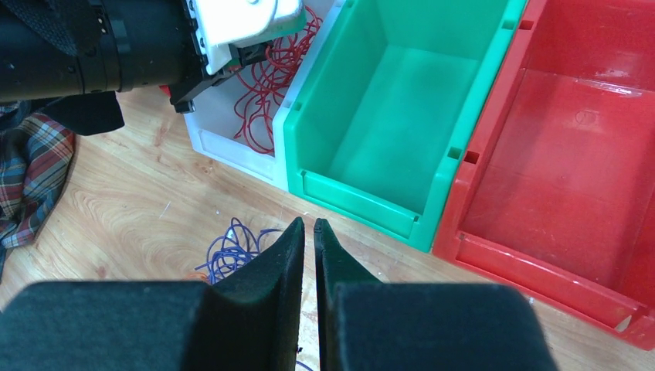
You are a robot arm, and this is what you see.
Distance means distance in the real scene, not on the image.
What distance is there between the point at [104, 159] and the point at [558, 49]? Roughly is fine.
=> about 491 millimetres
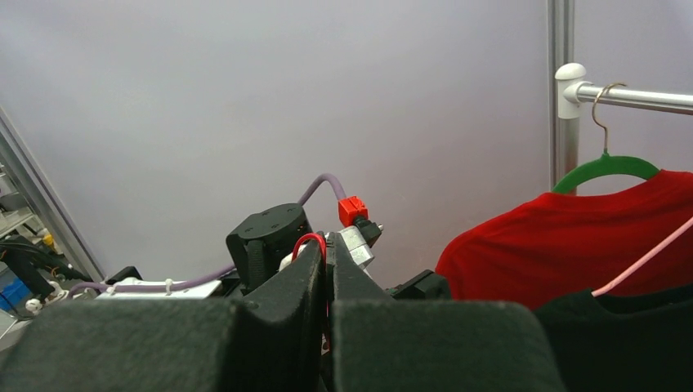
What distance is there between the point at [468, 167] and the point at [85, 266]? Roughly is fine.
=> about 833 millimetres
